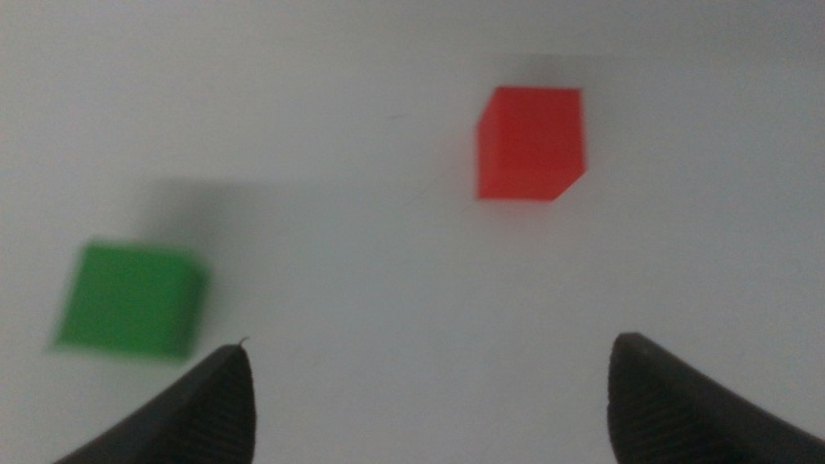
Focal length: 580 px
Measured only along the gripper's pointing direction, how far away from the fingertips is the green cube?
Around 15.0 cm
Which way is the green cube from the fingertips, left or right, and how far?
Left: 14.0 cm
